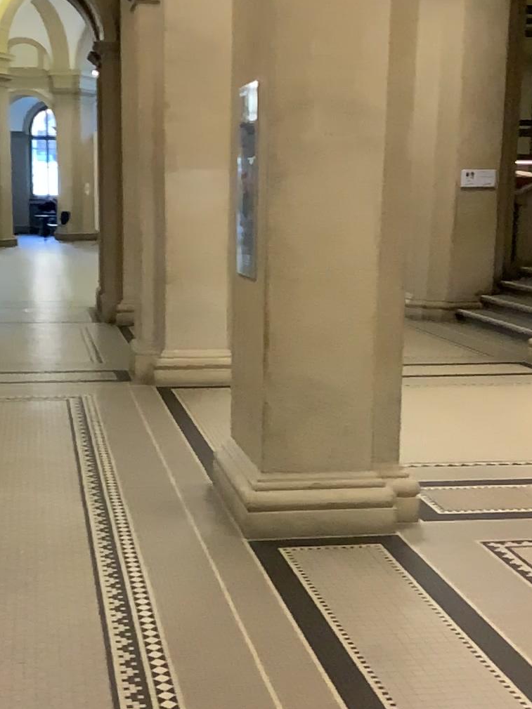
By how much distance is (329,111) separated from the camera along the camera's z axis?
497 cm

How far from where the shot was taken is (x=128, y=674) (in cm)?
365

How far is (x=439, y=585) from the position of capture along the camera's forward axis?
4554 mm

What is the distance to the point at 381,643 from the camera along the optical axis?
13.1 feet

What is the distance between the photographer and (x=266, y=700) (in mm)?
3504

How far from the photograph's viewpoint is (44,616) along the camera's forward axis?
13.4 feet

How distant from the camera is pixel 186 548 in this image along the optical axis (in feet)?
16.1

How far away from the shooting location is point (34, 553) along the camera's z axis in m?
4.75
